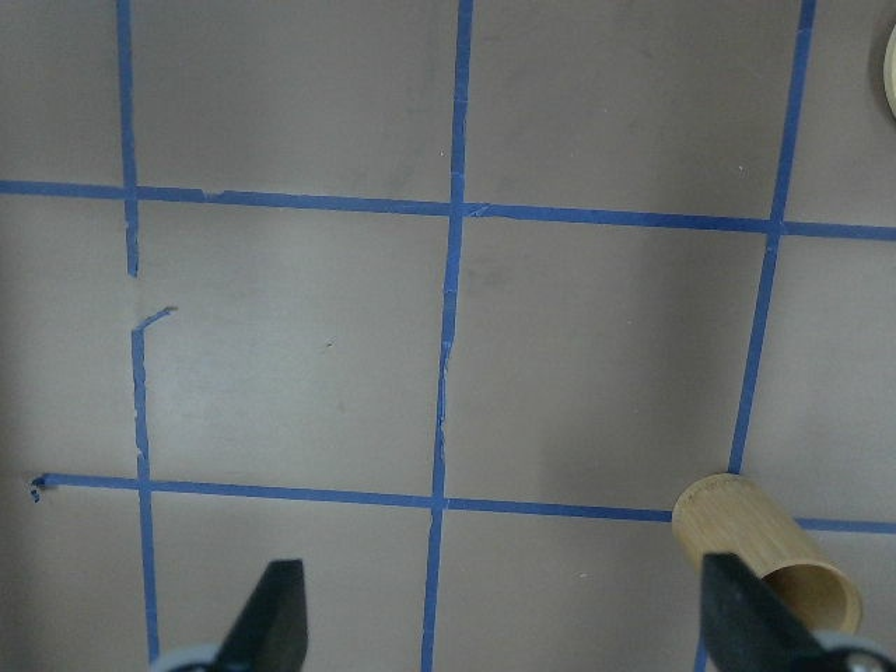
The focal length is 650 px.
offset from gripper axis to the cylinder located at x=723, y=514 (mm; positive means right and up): [186, -107]
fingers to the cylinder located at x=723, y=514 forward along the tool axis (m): 0.305
